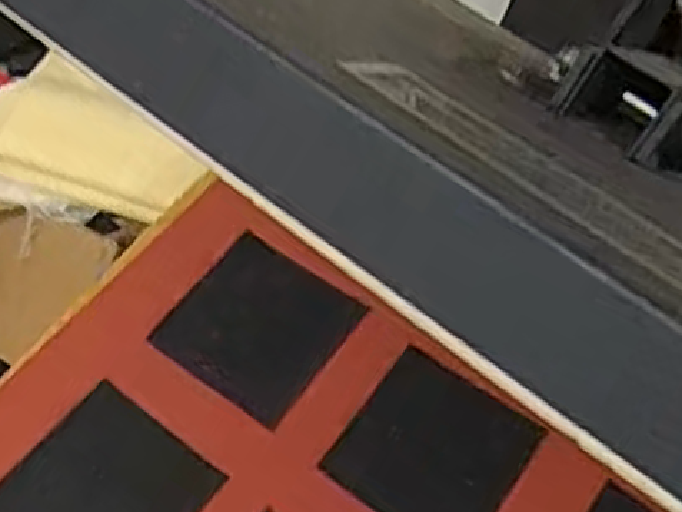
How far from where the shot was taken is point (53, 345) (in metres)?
0.568

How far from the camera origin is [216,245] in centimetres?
61.7

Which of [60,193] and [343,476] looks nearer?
[343,476]

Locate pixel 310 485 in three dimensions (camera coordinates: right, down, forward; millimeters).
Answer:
(-16, 122, 552)

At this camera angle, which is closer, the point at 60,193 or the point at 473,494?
the point at 473,494

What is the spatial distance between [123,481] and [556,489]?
0.747 ft

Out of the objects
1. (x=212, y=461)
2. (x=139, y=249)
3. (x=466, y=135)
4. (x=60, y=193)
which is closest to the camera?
(x=466, y=135)

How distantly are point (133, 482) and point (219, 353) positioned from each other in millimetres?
89

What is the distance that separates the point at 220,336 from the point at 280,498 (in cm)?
9.9

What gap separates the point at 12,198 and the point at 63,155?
0.052m

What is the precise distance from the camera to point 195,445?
0.551m

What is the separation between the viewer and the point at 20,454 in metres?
0.531

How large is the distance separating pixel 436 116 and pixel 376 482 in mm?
293

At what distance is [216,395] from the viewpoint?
572mm

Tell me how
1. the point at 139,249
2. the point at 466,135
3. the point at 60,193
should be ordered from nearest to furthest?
the point at 466,135, the point at 139,249, the point at 60,193

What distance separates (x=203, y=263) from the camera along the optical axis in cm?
61.0

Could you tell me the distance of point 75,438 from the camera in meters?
0.542

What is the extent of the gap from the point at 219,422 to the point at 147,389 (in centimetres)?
4.3

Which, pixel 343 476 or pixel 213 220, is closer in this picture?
pixel 343 476

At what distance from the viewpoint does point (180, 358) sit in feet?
1.897

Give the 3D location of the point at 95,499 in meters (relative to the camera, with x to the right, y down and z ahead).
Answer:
(-0.127, 0.126, 0.527)

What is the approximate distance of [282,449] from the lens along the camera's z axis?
1.840 feet

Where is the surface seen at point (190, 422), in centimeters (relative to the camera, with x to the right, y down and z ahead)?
(-8.1, 9.0, 55.8)
